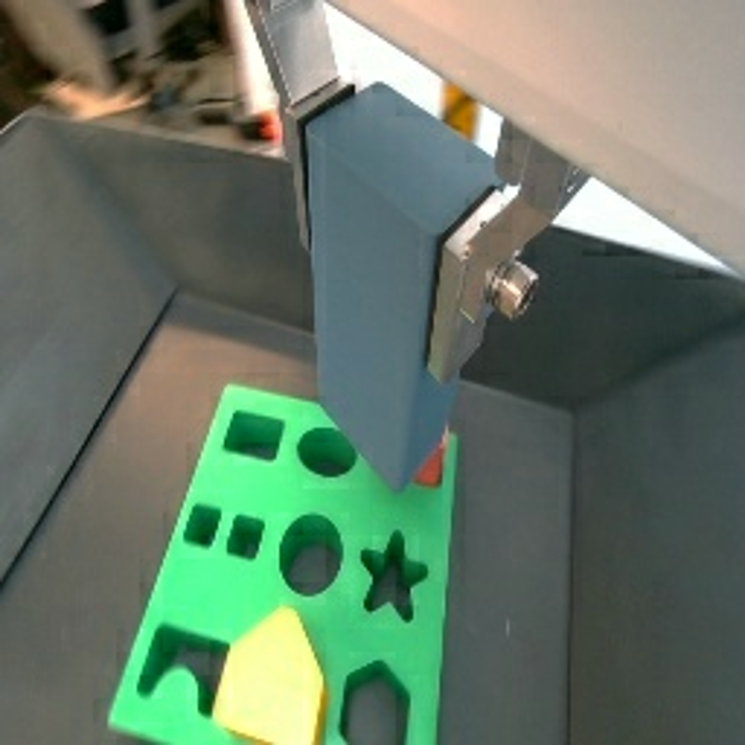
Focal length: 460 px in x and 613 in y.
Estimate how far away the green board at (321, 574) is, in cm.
37.4
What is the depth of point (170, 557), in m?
0.37
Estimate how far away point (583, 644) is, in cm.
37.4
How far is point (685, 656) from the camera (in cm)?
31.5
